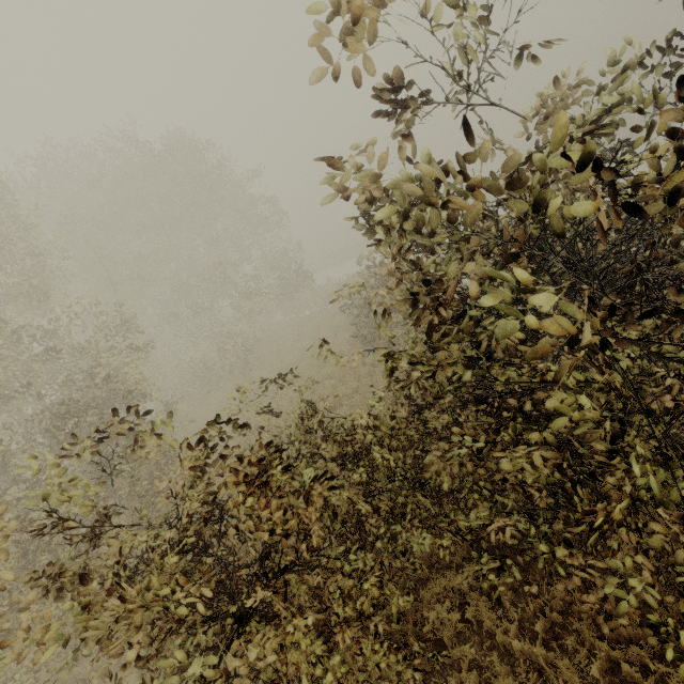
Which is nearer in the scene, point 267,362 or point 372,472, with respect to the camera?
point 372,472

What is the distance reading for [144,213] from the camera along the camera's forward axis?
2023cm

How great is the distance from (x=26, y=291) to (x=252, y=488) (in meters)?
11.4

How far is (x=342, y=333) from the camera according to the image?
64.4ft

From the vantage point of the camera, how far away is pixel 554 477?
187 inches

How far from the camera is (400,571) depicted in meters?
5.44

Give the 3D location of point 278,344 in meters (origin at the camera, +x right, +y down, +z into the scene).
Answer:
(-4.24, 0.18, 22.81)

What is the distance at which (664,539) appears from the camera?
2.79 meters

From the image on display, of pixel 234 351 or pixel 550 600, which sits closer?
pixel 550 600

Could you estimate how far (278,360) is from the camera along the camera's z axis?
64.3 ft

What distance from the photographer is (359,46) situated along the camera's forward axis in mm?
2188

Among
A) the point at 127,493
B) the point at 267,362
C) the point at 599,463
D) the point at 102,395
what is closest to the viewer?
the point at 599,463

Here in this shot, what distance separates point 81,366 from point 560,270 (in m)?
13.4

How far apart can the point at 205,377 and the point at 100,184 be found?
1227 cm

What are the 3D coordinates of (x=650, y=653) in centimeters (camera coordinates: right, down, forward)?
(407, 411, 451)

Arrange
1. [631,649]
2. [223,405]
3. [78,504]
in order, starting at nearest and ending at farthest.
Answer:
1. [78,504]
2. [631,649]
3. [223,405]

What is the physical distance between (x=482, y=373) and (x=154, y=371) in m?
19.0

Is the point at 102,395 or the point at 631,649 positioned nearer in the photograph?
the point at 631,649

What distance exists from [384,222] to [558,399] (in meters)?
2.77
